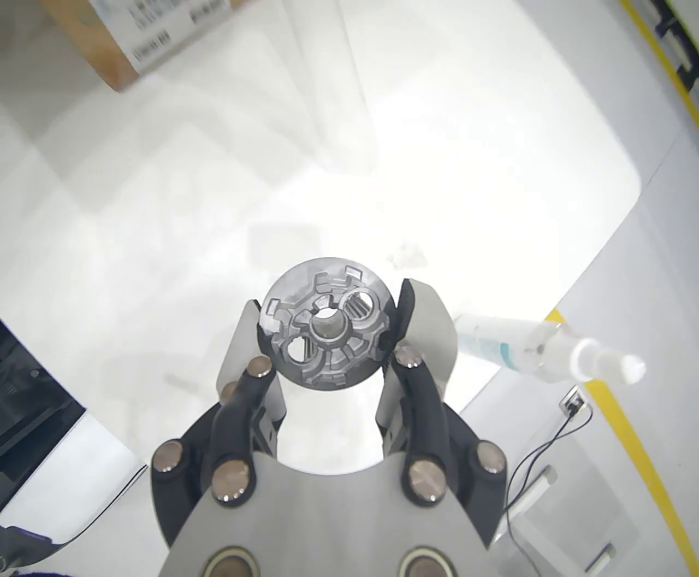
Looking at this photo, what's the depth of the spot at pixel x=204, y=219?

About 0.224 meters

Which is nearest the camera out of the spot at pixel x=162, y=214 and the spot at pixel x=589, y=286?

The spot at pixel x=162, y=214

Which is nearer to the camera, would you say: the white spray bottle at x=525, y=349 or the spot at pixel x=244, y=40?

The white spray bottle at x=525, y=349

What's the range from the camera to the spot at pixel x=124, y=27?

About 0.163 meters

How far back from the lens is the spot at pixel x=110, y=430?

About 0.214 meters

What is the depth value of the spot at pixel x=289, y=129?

About 0.234 meters

